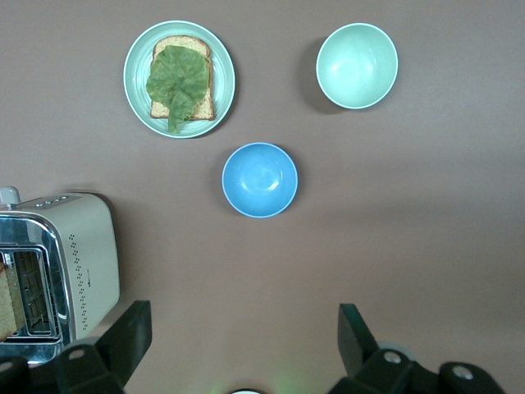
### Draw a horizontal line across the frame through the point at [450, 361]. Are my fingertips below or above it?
above

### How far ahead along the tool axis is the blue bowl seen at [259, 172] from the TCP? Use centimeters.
44.2

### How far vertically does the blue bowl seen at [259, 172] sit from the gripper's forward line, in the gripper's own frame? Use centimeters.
up 7.6

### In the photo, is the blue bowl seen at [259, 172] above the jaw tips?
yes

